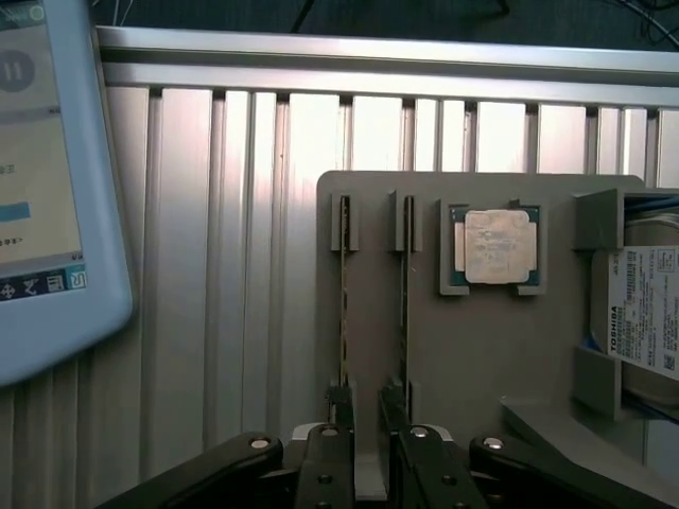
Need depth of the grey holder at (467,362) from the camera. Tell me briefly. Answer: Close to 258 mm.
Calculate the distance from the grey holder at (467,362) to the spot at pixel (311,327). Answer in a sentence. Answer: I'd say 99 mm.
What is the distance between the spot at pixel (463,85) and the spot at pixel (428,91), measured point to point? Answer in a sentence. Answer: The distance is about 23 mm.
Of the spot at pixel (70,325) and the spot at pixel (463,85), which one is farther from the camera? Answer in a sentence. Answer: The spot at pixel (463,85) sits farther back.
